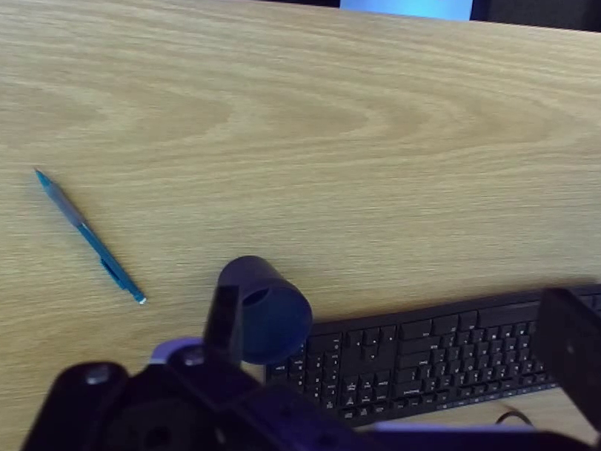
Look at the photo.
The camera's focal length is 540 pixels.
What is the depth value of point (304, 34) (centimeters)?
It's roughly 44 centimeters from the lens.
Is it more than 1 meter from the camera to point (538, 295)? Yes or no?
No
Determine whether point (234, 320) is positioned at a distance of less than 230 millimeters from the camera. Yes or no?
Yes
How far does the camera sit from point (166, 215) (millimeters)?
Estimated at 466 millimeters.
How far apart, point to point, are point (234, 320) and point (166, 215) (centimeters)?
About 35 centimeters.
